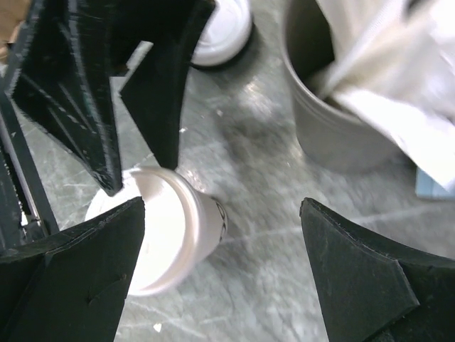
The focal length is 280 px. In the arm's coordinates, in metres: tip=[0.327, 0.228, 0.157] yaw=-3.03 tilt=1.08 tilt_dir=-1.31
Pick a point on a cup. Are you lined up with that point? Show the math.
Cup: pixel (185, 221)
Where the gripper would land, going straight down: (267, 212)
Error right in the image ≈ -0.032 m
Error up in the image ≈ -0.009 m
Image right, in the arm's axes = (cos(yaw), sin(yaw)) = (cos(-3.03), sin(-3.03)) = (-0.994, -0.111)
Image up, in the arm's axes = (-sin(yaw), cos(yaw)) = (0.111, -0.994)
Move = error right × image right + error up × image up = -0.032 × (-0.994, -0.111) + (-0.009) × (0.111, -0.994) = (0.031, 0.012) m
New position = tip + move = (0.327, 0.228) + (0.031, 0.012) = (0.358, 0.240) m
Length of the move = √(0.031² + 0.012²) = 0.033 m
Lined up (within 0.02 m)? 0.033 ≥ 0.02, so no
